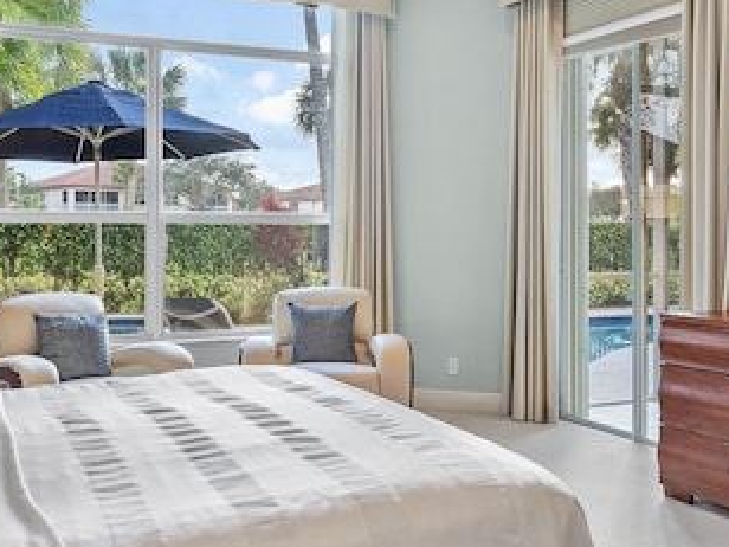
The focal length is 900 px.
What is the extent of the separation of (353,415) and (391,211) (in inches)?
136

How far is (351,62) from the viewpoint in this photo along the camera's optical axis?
18.7 feet

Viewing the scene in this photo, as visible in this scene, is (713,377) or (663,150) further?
(663,150)

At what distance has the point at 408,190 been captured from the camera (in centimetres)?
582

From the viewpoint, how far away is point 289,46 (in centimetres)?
571

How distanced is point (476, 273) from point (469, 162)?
72 centimetres

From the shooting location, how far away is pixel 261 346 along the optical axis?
15.9ft

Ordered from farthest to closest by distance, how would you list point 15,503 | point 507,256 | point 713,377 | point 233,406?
1. point 507,256
2. point 713,377
3. point 233,406
4. point 15,503

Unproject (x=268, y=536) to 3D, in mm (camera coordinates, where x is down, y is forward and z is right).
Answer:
(448, 1560, -163)

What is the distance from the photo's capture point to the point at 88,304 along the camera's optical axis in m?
4.61

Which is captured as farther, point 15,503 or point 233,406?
point 233,406

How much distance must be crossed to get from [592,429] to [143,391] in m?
3.12

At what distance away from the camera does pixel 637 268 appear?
485 cm

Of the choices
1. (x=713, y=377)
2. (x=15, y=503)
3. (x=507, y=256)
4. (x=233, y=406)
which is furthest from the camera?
(x=507, y=256)

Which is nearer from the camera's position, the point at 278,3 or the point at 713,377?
the point at 713,377

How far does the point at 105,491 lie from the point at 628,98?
4046 millimetres

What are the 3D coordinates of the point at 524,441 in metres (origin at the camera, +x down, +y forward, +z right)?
(0.91, 4.91, 0.87)

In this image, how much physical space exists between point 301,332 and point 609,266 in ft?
5.85

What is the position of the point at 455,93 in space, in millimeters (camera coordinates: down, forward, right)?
(-1164, 5738, 589)

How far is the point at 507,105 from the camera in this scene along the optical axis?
18.5ft

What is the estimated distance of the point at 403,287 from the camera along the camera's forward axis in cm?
585

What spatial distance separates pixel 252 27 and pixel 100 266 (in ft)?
5.76

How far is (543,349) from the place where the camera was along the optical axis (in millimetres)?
5404
